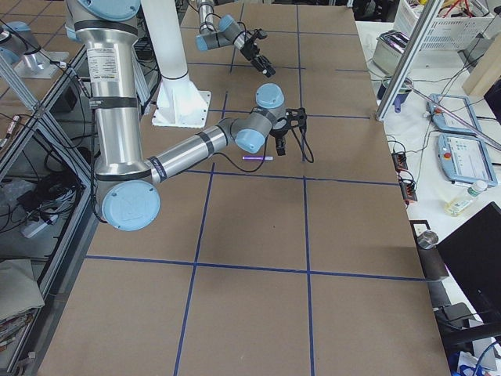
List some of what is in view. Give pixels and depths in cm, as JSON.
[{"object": "purple highlighter pen", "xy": [252, 158], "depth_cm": 129.2}, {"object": "white power strip", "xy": [27, 231], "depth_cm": 186.8}, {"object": "aluminium frame post", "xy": [428, 18], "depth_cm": 102.9}, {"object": "black monitor", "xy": [471, 254], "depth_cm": 85.8}, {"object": "orange black connector strip", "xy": [409, 188], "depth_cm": 128.1}, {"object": "clear plastic bottle", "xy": [455, 206], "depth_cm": 120.8}]
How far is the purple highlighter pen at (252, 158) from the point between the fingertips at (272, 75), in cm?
40.6
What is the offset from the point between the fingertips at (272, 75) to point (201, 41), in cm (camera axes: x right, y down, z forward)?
-33.8, -17.4, 3.6
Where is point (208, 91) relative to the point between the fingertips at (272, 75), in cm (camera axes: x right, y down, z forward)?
-32.9, 0.6, 21.0
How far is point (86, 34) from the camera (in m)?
0.544
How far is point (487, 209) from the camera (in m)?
0.782
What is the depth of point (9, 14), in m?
2.127
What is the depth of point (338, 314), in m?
0.930
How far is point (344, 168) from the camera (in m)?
1.269
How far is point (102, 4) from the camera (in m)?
0.516
